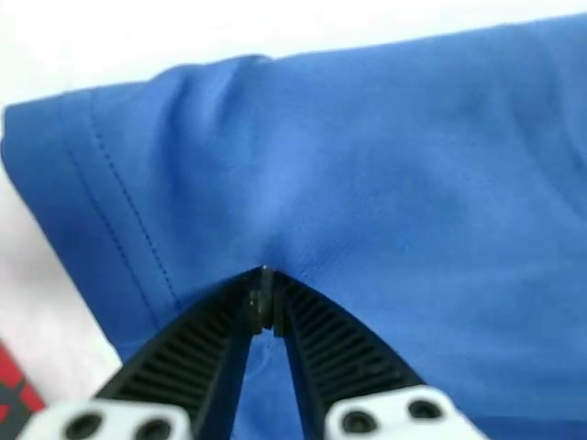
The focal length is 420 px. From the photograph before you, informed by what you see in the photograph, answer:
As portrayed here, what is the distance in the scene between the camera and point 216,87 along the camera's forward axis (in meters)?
0.097

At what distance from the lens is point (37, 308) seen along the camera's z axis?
12.3 cm

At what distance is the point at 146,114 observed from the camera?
3.82 inches

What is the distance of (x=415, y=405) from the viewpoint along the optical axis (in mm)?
73

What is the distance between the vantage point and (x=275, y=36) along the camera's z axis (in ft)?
0.340

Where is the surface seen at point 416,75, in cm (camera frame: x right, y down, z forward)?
(3.1, -3.3, 9.8)

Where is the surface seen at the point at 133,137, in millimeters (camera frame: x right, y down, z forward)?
(-36, -19, 100)

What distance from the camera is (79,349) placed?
0.131 metres

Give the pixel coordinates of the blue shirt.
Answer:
(385, 174)

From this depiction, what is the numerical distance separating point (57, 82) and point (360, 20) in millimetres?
77

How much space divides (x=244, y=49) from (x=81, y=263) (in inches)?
2.78

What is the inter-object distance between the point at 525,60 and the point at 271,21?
0.061m

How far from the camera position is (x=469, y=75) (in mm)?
100

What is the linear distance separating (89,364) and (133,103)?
86 millimetres

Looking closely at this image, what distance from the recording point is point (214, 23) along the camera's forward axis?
101mm
